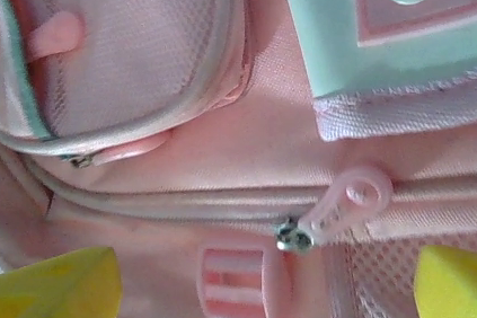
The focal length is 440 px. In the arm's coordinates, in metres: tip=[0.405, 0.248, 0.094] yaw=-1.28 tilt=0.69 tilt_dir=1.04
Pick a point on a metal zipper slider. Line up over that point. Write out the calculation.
Metal zipper slider: pixel (360, 193)
Spot straight below the gripper: (323, 232)
Gap right in the image ~ 0.011 m
Gap up in the image ~ 0.011 m
Image right, in the arm's axes = (cos(yaw), sin(yaw)) = (cos(-1.28), sin(-1.28)) = (0.287, -0.958)
Image up, in the arm's axes = (-sin(yaw), cos(yaw)) = (0.958, 0.287)
Move = gap right * image right + gap up * image up = 0.011 * (0.287, -0.958) + 0.011 * (0.958, 0.287) = (0.014, -0.007) m
Goal = tip + move = (0.405, 0.248) + (0.014, -0.007) = (0.419, 0.241) m
Length of the move = sqrt(0.014**2 + (-0.007)**2) = 0.016 m
Lined up before moving (within 0.02 m)? 0.016 < 0.02, so yes
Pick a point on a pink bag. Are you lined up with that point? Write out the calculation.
Pink bag: pixel (116, 99)
Spot straight below the gripper: (323, 232)
Gap right in the image ~ -0.064 m
Gap up in the image ~ 0.037 m
Image right, in the arm's axes = (cos(yaw), sin(yaw)) = (cos(-1.28), sin(-1.28)) = (0.287, -0.958)
Image up, in the arm's axes = (-sin(yaw), cos(yaw)) = (0.958, 0.287)
Move = gap right * image right + gap up * image up = -0.064 * (0.287, -0.958) + 0.037 * (0.958, 0.287) = (0.017, 0.072) m
Goal = tip + move = (0.405, 0.248) + (0.017, 0.072) = (0.422, 0.320) m
Length of the move = sqrt(0.017**2 + 0.072**2) = 0.074 m
Lined up (within 0.02 m)? 0.074 >= 0.02, so no
